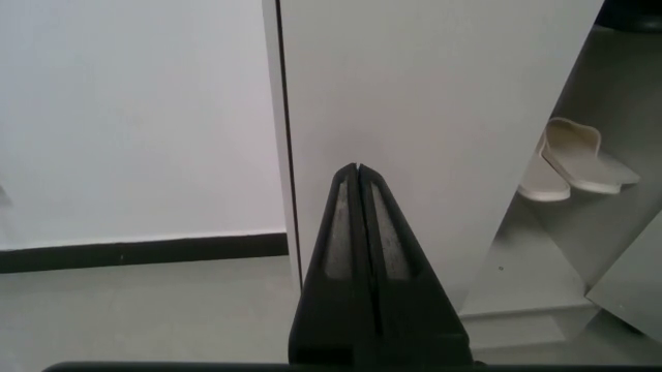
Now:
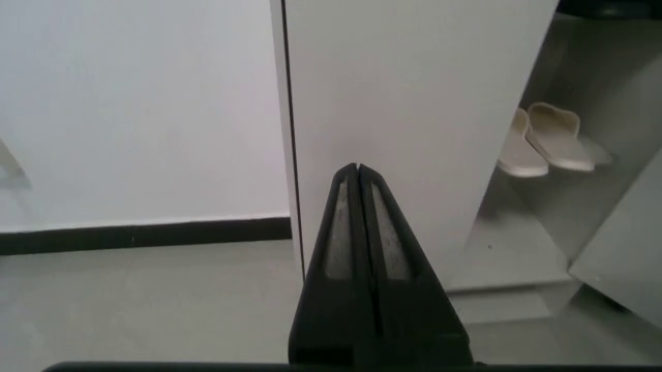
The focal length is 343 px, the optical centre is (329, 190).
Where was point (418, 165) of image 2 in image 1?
[431, 193]
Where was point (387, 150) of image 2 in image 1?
[397, 177]
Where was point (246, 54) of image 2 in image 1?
[241, 64]
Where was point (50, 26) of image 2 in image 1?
[25, 33]
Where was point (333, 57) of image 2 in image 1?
[338, 76]
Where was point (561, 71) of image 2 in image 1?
[577, 82]
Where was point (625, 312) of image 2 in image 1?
[642, 336]
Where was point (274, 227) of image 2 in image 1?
[270, 243]
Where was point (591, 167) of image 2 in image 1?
[616, 190]
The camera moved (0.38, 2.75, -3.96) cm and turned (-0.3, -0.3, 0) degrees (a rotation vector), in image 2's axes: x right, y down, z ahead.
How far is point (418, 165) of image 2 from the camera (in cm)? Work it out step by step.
Same point in image 1: (431, 193)
Lens distortion: small
With the camera's turn undone = (431, 193) rotated by (0.3, 0.3, 0) degrees = (433, 191)
Parallax in y = 191 - 165 = 26 px
Pixels from centre = 191 - 190 = 1 px
Depth = (focal length * move down - pixels from centre * move ahead) / parallax = (343 * 2.75 - 1 * (-3.96)) / 26 = (943.25 - (-3.96)) / 26 = 947.21 / 26 = 36.4 cm
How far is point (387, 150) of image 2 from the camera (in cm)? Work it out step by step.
Same point in image 1: (397, 177)
Lens distortion: small
With the camera's turn undone = (397, 177) rotated by (0.3, 0.3, 0) degrees = (399, 175)
Parallax in y = 175 - 150 = 25 px
Pixels from centre = 175 - 190 = -15 px
Depth = (focal length * move down - pixels from centre * move ahead) / parallax = (343 * 2.75 - (-15) * (-3.96)) / 25 = (943.25 - 59.4) / 25 = 883.85 / 25 = 35.4 cm
